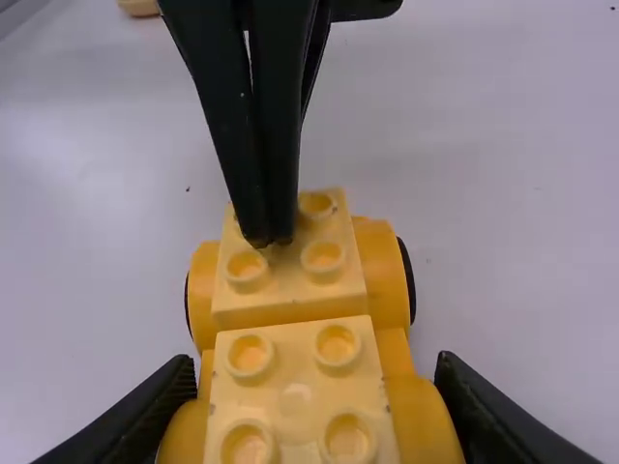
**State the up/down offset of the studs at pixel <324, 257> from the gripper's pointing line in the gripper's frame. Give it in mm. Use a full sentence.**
The up/down move of the end effector in its own frame that lines it up with the studs at pixel <324, 257> is 30 mm up.

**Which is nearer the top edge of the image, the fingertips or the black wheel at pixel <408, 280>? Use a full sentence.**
The black wheel at pixel <408, 280> is closer to the top edge than the fingertips.

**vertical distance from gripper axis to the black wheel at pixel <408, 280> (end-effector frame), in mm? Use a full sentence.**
For the arm to point straight at the black wheel at pixel <408, 280>, its up/down shift in the gripper's own frame is 16 mm up.

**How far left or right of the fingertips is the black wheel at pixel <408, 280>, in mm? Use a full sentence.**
To line the gripper up with the black wheel at pixel <408, 280>, it needs to move 26 mm right.

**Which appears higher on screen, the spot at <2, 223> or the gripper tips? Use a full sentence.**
In the picture, the spot at <2, 223> appears higher than the gripper tips.

